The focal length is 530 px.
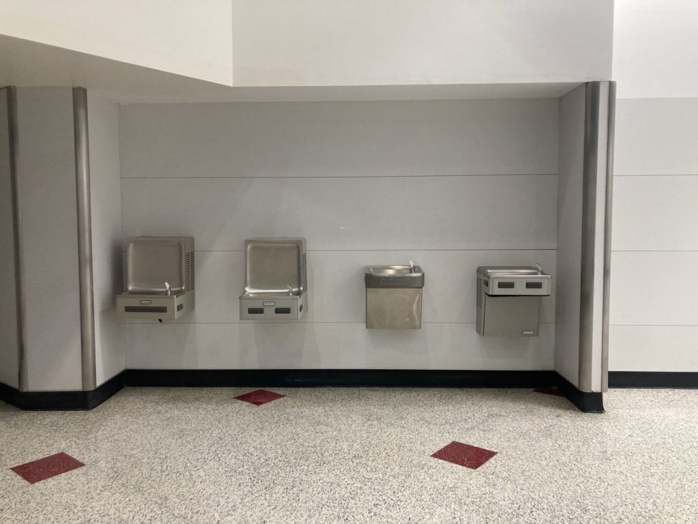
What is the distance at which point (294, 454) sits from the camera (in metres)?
2.65

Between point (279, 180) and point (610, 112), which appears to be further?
point (279, 180)

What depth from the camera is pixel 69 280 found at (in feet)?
10.8

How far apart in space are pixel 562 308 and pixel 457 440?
1.30 meters

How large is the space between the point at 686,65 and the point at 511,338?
2.20 meters

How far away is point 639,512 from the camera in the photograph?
2.11 metres

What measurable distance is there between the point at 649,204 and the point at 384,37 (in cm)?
213

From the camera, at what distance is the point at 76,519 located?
2084 millimetres

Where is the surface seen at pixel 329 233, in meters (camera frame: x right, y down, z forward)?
(-0.14, -0.20, 3.75)

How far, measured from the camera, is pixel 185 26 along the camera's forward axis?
9.62ft

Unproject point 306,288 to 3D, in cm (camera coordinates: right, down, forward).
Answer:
(-30, 19, 369)

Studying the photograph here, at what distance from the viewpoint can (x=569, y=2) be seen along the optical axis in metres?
3.09

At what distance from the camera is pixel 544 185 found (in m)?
3.67

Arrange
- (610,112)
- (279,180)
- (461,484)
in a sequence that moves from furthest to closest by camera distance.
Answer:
(279,180) > (610,112) > (461,484)

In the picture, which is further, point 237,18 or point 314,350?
point 314,350

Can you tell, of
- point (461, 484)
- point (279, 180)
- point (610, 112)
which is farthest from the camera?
point (279, 180)

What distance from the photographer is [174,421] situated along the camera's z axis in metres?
3.11

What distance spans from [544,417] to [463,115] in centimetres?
203

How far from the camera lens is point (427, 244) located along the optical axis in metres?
3.74

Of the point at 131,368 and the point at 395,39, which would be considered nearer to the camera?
the point at 395,39

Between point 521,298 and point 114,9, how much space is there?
2.86 meters

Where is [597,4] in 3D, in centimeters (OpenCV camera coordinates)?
(144, -149, 308)

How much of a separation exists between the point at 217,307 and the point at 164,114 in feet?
4.59
